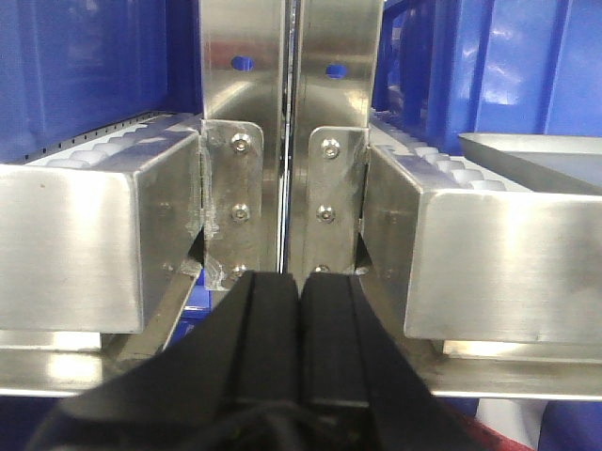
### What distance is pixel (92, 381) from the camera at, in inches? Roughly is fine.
8

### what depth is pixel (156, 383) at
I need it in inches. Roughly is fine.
3

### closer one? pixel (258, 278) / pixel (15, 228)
pixel (258, 278)

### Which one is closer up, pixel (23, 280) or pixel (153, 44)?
pixel (23, 280)

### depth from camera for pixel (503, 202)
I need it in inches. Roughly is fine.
7

